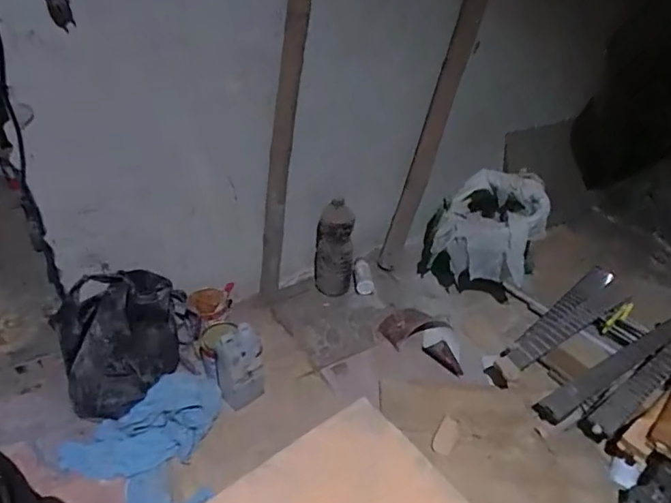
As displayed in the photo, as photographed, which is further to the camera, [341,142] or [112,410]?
[341,142]

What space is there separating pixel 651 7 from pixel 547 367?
1270 mm

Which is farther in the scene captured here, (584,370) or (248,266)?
(248,266)

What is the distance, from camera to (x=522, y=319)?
5.066 feet

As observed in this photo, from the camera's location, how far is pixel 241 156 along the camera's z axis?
1.328 metres

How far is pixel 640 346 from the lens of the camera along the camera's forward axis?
1.292m

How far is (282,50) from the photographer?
1.127 metres

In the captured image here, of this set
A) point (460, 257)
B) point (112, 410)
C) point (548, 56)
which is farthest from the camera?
point (548, 56)

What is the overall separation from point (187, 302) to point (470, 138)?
1128mm

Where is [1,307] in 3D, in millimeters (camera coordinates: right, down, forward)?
(-962, 162, 1502)

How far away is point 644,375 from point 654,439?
18.9 cm

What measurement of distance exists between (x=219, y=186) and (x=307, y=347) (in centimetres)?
48.7

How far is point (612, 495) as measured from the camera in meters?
1.064

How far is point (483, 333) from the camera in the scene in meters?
1.574

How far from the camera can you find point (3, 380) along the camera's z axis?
4.104 feet

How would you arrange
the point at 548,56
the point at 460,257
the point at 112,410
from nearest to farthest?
1. the point at 112,410
2. the point at 460,257
3. the point at 548,56

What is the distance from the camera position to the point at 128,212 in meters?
1.256

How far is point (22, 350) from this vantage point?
4.285 ft

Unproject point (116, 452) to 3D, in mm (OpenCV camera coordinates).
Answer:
(-461, 424, 1096)

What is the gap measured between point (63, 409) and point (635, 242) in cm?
192.8

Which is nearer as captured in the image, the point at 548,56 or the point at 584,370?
the point at 584,370

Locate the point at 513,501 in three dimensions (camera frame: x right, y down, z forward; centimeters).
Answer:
(36.3, 51.2, 106.6)

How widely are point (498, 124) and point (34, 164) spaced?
145.6 centimetres
